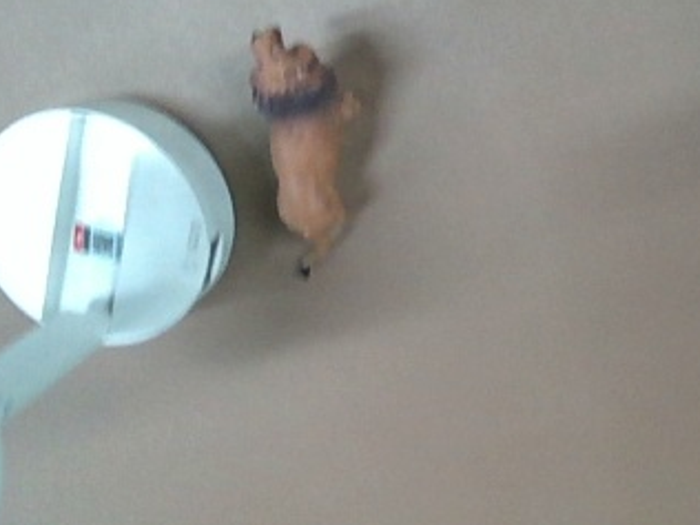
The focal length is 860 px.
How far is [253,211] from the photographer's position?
45.7 centimetres

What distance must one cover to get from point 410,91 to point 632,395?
197 millimetres

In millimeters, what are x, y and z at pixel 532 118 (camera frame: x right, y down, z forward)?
(88, -69, 408)

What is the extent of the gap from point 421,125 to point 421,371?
0.13 meters

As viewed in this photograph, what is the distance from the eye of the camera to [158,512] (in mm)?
538

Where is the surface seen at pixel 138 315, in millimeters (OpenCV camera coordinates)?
(-102, 27, 446)

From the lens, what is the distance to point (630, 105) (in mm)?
395

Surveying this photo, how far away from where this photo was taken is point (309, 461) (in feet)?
1.65

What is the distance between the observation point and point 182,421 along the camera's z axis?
51.1 centimetres

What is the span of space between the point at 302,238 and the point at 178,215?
6.5cm

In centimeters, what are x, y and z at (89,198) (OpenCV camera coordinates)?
(-12.3, -3.1, 44.0)

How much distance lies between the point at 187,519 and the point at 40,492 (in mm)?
91

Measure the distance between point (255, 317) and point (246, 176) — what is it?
7.8 cm

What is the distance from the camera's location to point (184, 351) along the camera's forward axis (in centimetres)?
49.5

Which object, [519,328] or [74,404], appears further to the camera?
[74,404]

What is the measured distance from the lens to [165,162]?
0.42 metres

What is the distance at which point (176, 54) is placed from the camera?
43.8 cm

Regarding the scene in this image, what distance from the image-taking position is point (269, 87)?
35.7 centimetres

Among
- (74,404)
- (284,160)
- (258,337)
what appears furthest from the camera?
(74,404)

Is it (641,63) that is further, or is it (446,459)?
(446,459)

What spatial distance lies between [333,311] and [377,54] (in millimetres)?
137

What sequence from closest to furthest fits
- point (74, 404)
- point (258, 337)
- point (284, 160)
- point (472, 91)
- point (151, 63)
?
point (284, 160), point (472, 91), point (151, 63), point (258, 337), point (74, 404)

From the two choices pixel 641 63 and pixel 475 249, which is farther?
pixel 475 249
